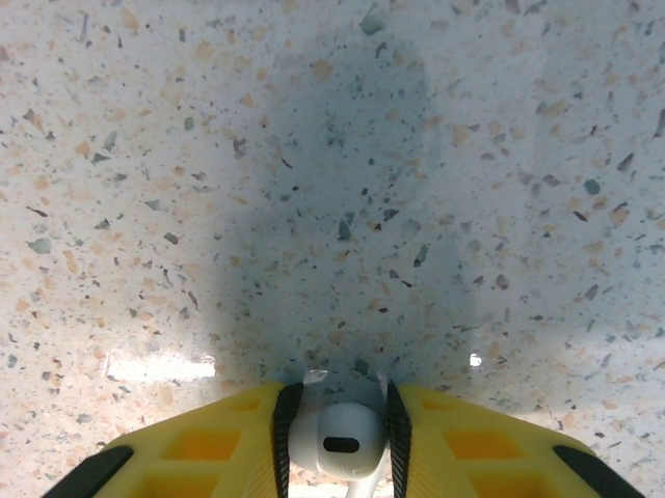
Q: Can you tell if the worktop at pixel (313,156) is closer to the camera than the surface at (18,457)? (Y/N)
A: Y
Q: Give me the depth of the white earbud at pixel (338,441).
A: The depth is 8.3 centimetres.
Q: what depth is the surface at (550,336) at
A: Depth: 8.7 centimetres.
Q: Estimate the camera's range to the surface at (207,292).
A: It's about 8.5 centimetres away.
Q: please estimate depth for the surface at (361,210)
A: It's 7.9 centimetres away.
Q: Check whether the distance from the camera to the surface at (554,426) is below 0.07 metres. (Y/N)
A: N
